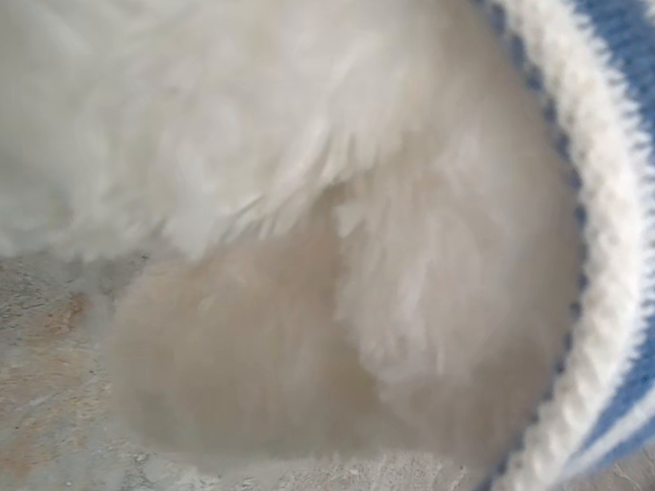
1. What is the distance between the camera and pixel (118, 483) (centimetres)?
The depth is 30.3cm.
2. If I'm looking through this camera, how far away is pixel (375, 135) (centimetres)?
Maybe 6.7cm.
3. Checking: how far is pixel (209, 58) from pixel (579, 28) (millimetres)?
approx 42mm
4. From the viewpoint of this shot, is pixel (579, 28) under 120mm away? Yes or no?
Yes
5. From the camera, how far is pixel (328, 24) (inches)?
Roughly 2.6in.
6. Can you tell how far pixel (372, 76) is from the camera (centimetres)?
The depth is 6.5cm.
